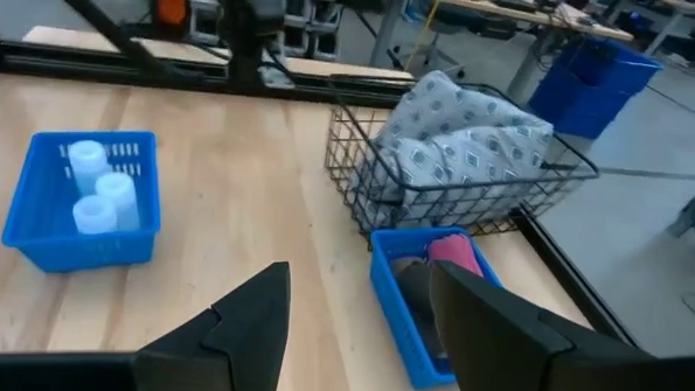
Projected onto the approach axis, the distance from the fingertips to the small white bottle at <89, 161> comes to 26 cm.
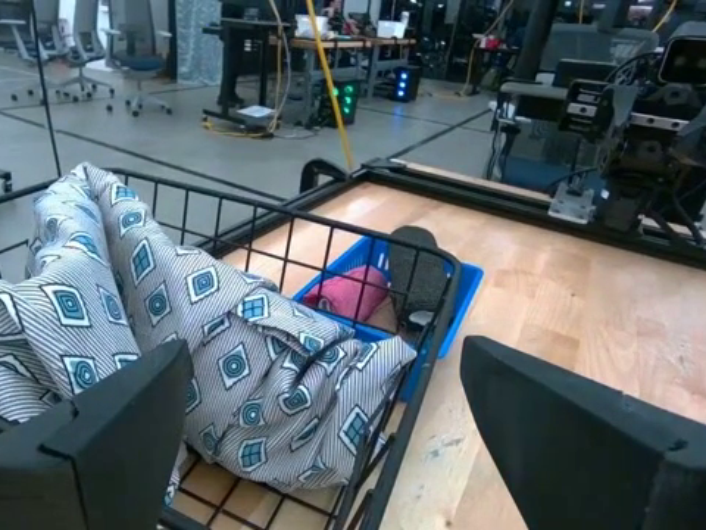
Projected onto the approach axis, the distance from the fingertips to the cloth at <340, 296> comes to 23 cm.
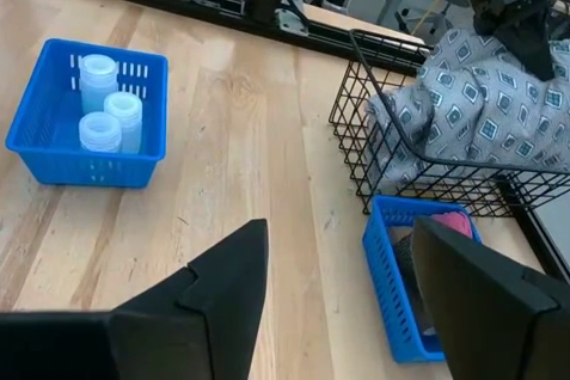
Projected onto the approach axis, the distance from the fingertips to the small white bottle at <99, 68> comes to 28 cm.
